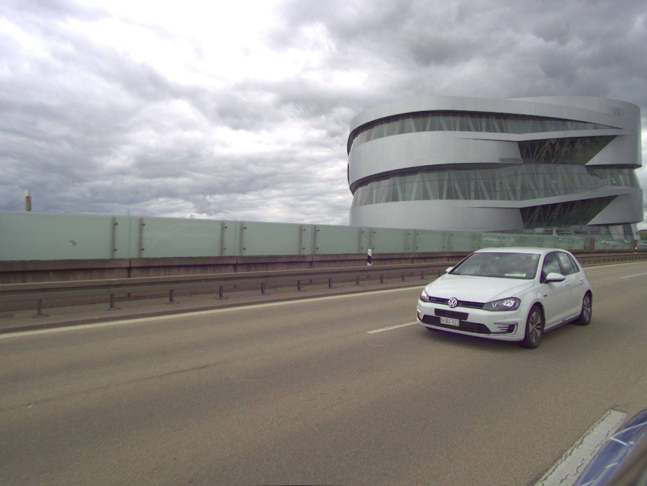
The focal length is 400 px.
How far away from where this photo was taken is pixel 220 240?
37.2 ft

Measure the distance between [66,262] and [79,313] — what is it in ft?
5.42

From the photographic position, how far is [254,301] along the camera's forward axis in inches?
390

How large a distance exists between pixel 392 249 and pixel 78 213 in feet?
38.2

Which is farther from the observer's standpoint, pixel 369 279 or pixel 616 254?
pixel 616 254

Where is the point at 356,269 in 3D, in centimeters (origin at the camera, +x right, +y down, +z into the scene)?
(108, 83, 1343)

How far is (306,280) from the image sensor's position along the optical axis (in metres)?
13.6

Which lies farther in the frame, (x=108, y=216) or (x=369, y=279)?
(x=369, y=279)

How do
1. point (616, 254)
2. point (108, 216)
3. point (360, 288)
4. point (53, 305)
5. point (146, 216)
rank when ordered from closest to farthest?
point (53, 305), point (108, 216), point (146, 216), point (360, 288), point (616, 254)

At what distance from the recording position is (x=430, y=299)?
6701mm

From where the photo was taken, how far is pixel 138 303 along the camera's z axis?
884 cm

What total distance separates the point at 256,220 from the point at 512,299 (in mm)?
7825

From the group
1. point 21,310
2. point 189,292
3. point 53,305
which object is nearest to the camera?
point 21,310

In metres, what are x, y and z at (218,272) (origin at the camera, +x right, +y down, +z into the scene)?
(-2.59, 0.70, 9.78)

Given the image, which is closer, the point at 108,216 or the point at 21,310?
the point at 21,310

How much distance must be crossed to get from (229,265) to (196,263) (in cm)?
102

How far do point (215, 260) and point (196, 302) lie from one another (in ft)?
7.17

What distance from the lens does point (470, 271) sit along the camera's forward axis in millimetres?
7160

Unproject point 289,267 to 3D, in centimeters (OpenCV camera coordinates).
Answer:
(-97, 67, 1133)

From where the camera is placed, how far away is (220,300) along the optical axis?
9430 mm

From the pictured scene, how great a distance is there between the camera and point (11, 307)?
796 centimetres

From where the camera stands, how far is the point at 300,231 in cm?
1341

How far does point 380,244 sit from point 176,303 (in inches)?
369
